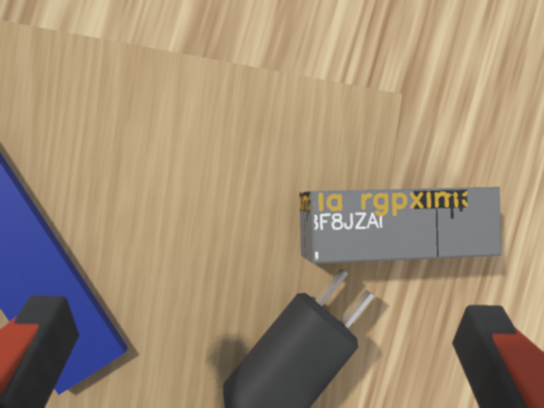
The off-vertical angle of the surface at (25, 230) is 90°.
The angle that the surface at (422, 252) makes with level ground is 2°.
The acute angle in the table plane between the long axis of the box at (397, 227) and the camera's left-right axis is 1°.
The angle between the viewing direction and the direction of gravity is 7°.
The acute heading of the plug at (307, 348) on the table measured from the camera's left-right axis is 50°.
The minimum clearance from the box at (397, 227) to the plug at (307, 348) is 4 mm.
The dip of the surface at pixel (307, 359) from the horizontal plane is 0°.
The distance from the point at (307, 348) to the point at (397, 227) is 52 mm.
